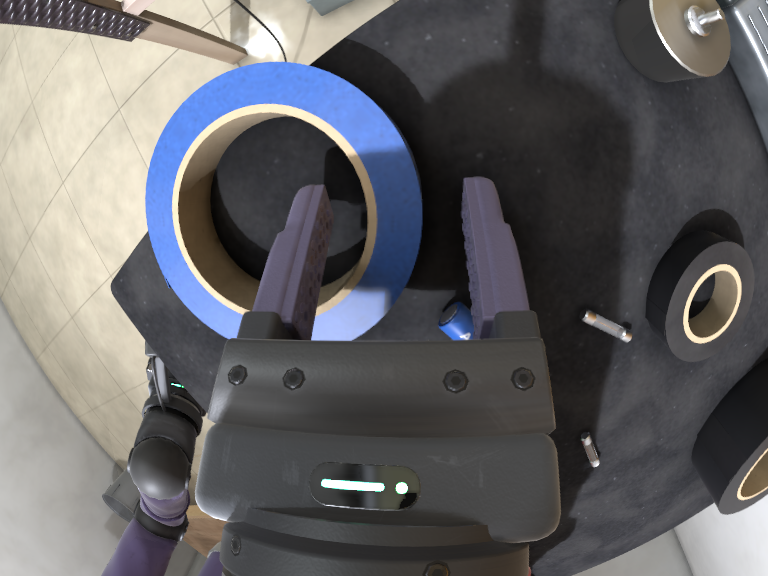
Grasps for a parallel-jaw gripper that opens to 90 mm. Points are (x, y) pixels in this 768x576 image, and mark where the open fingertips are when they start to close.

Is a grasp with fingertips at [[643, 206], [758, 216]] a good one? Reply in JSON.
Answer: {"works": false, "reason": "slips"}

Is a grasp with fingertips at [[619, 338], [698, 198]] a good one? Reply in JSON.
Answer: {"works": false, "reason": "slips"}

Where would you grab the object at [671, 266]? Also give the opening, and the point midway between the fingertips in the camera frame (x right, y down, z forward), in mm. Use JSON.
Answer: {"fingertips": [[654, 361], [733, 219]], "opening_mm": 84, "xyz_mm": [155, 2, 135]}

